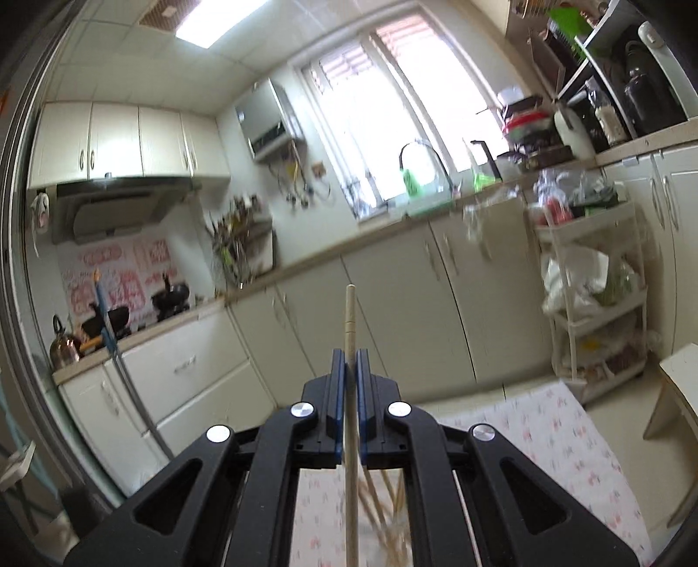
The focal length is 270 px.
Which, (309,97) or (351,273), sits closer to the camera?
(351,273)

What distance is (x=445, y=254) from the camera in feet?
2.970

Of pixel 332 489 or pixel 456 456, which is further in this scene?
pixel 332 489

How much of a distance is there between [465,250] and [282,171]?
131.2 centimetres

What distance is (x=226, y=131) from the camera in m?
1.735

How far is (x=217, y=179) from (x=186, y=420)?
65.25 inches

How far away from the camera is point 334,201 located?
62.46 inches

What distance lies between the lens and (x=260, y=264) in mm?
1741

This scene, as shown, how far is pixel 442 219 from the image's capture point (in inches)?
34.47

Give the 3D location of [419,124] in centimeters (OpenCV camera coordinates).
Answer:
(42.2, -102.6, 137.1)

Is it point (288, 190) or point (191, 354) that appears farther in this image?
point (288, 190)

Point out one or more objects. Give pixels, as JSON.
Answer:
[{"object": "pale stool", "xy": [681, 384]}, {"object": "white rolling cart", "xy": [593, 305]}, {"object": "single chopstick", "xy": [349, 319]}]

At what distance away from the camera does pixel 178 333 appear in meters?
1.064

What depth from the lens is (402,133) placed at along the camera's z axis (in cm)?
144.1

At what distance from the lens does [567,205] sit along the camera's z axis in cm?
53.9

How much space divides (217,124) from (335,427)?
2.508 metres

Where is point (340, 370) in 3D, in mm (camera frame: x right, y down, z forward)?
(-4, 32, 105)

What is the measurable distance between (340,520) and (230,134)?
2.349m
